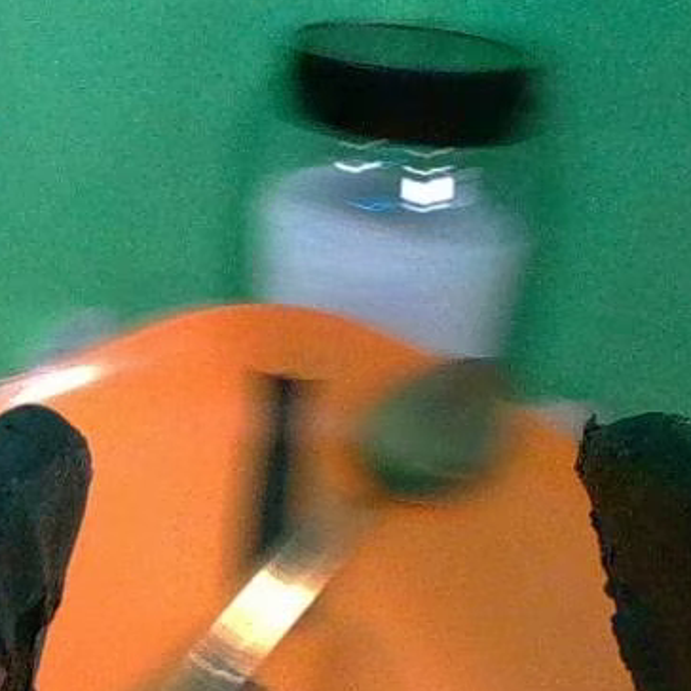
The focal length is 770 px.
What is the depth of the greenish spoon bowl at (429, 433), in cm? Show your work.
Physical span ~ 4.8 cm
Edge pixels: (363, 457), (511, 404)
Apparent span = sqrt((511 - 363)**2 + (457 - 404)**2) = 157 px
Depth = focal length * physical span / apparent span = 770 * 4.8 / 157 = 23.5 cm
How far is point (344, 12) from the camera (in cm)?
31.5
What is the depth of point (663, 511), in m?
0.082
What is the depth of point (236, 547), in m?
0.194
